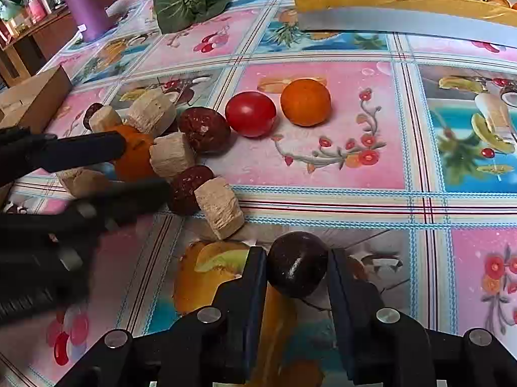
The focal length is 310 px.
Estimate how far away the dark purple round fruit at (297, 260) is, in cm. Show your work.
True size ~ 2.6 cm
Endpoints: (282, 295), (310, 233)
Apparent size = sqrt((310 - 282)**2 + (295 - 233)**2) = 68 px
Depth = focal length * true size / apparent size = 310 * 2.6 / 68 = 11.9 cm
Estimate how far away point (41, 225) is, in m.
0.08
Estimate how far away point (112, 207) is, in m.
0.11
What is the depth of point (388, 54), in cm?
24.4
